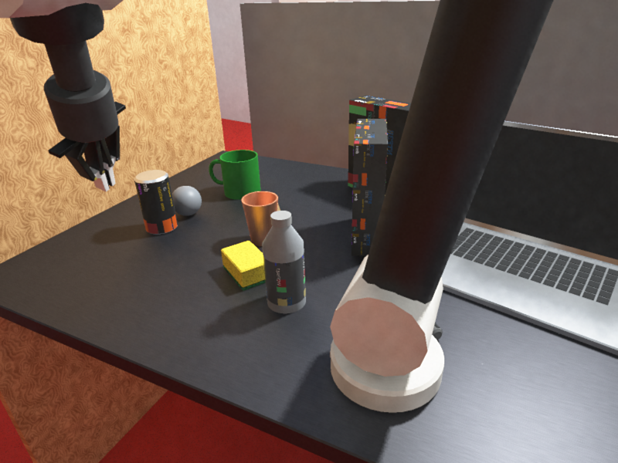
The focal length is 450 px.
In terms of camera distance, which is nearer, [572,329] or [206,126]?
[572,329]

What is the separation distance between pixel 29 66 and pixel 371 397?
832 millimetres

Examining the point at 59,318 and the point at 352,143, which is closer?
the point at 59,318

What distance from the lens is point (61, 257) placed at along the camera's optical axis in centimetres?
86.5

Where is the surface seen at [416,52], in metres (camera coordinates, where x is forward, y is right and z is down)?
(1.207, 0.290, -0.484)

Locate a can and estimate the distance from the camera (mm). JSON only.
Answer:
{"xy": [156, 201], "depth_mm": 894}

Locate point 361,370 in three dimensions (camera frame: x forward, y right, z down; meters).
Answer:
(0.545, 0.063, 0.170)

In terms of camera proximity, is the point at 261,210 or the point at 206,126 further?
the point at 206,126

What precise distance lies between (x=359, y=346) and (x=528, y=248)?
18.66 inches

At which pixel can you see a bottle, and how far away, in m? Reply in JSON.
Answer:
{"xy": [283, 265], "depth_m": 0.655}

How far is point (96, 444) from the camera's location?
3.819 ft

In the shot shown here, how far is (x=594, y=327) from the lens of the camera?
2.078ft

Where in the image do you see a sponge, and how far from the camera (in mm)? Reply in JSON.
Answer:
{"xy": [244, 265], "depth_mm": 750}

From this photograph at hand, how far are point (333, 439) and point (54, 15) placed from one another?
514 mm

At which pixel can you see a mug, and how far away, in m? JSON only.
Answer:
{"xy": [238, 173], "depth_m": 1.043}

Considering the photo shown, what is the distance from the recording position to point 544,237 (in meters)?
0.832

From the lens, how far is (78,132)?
0.520 metres

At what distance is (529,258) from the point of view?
0.792 meters

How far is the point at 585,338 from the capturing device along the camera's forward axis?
61.7cm

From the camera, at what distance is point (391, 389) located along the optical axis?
519 mm

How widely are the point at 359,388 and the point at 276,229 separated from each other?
0.247 meters
